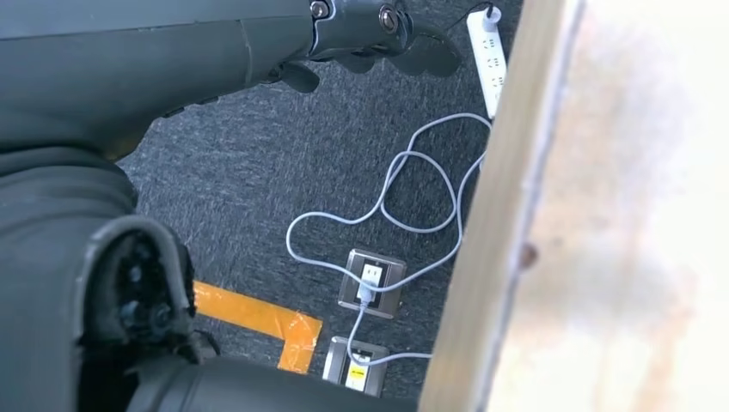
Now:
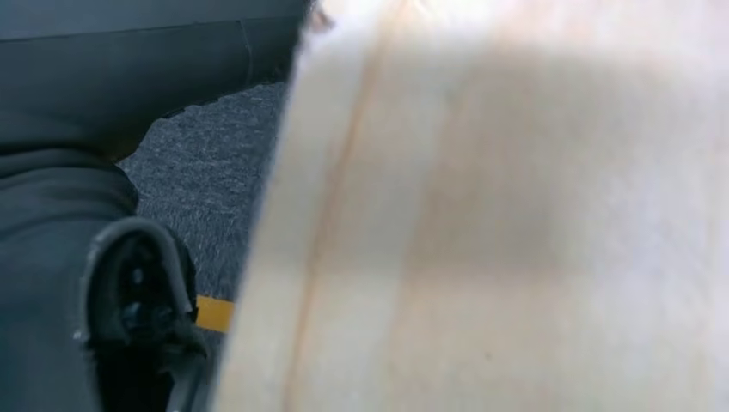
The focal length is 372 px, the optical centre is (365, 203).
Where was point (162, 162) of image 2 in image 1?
[180, 150]
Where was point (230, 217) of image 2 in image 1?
[245, 209]
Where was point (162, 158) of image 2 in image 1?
[179, 145]
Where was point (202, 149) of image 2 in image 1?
[219, 139]
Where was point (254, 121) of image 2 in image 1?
[273, 113]
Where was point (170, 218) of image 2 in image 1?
[185, 207]
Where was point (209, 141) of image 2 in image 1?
[226, 131]
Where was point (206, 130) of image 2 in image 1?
[224, 119]
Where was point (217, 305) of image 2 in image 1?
[228, 296]
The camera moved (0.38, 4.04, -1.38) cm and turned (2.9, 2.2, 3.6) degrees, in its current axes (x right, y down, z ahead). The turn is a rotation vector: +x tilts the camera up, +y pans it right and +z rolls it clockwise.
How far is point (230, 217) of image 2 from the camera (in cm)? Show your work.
Match in image 1: (245, 209)
Lens distortion: small
With the camera's turn undone = (245, 209) rotated by (-2.9, -2.2, -3.6) degrees = (230, 236)
Parallax in y = 236 - 217 = 19 px
Pixels from centre = 236 - 203 = 33 px
Depth = (focal length * move down - pixels from centre * move ahead) / parallax = (372 * 4.04 - 33 * (-1.38)) / 19 = (1502.88 - (-45.54)) / 19 = 1548.42 / 19 = 81.5 cm
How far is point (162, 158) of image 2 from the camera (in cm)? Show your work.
Match in image 1: (179, 145)
Lens distortion: small
With the camera's turn undone = (179, 145) rotated by (-2.9, -2.2, -3.6) degrees = (159, 176)
Parallax in y = 176 - 158 = 18 px
Pixels from centre = 176 - 203 = -27 px
Depth = (focal length * move down - pixels from centre * move ahead) / parallax = (372 * 4.04 - (-27) * (-1.38)) / 18 = (1502.88 - 37.26) / 18 = 1465.62 / 18 = 81.4 cm
